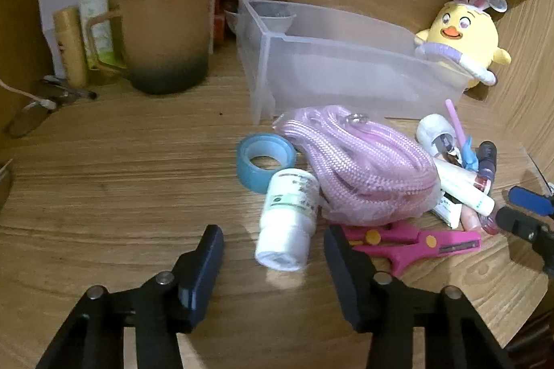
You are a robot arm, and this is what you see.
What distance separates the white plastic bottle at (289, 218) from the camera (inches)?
Looks like 4.5 in.
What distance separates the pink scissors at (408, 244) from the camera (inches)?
Looks like 5.4 in.
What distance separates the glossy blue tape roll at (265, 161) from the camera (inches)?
Looks like 6.9 in.
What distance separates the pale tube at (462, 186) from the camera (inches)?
Looks like 5.8 in.
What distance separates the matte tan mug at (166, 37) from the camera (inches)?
Looks like 6.8 in.
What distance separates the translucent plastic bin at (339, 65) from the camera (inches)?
Looks like 7.0 in.
